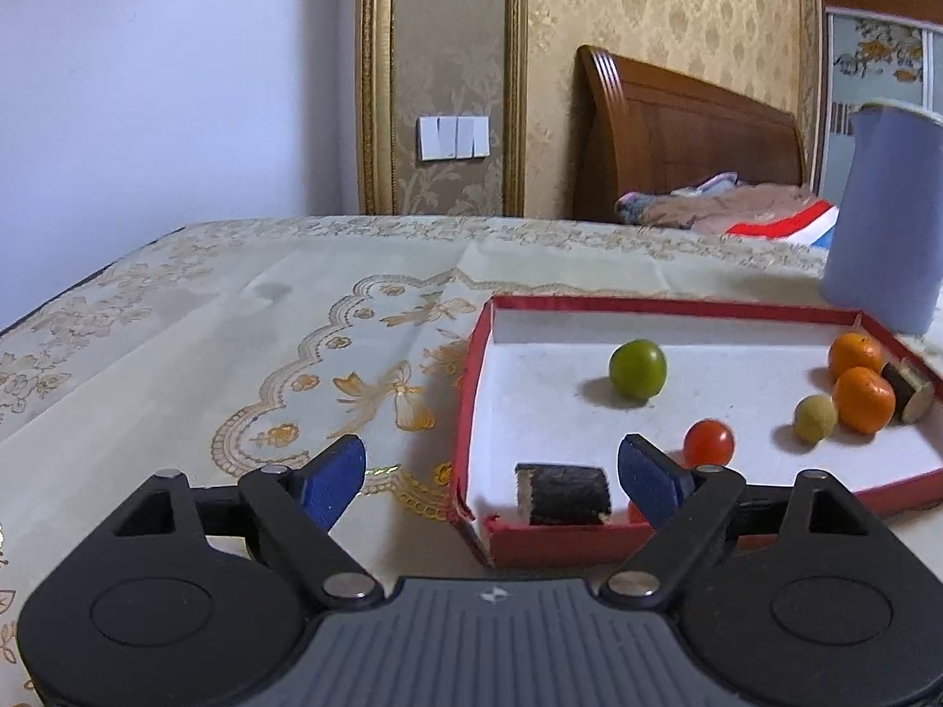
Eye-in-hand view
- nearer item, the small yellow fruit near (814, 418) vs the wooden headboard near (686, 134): The small yellow fruit
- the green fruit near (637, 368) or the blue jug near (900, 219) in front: The green fruit
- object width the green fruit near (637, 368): 3.6 cm
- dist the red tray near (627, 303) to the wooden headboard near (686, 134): 133.8 cm
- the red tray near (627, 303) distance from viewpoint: 32.5 cm
